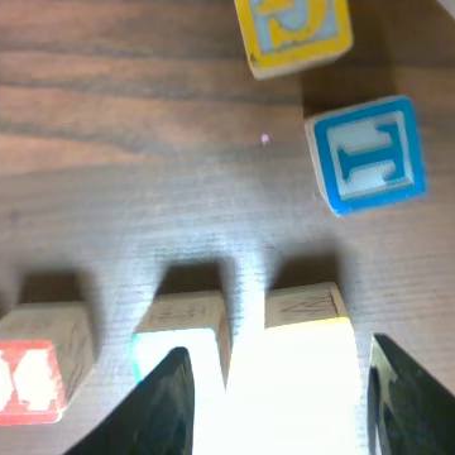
Operator: Does the block at x=363, y=137 come before or after the image centre in a right-to-left scan?
Robot: before
Operator: To slip past the yellow-faced cube at x=297, y=32 without contact, should the gripper travel along the right or left part of the frame?
Robot: left
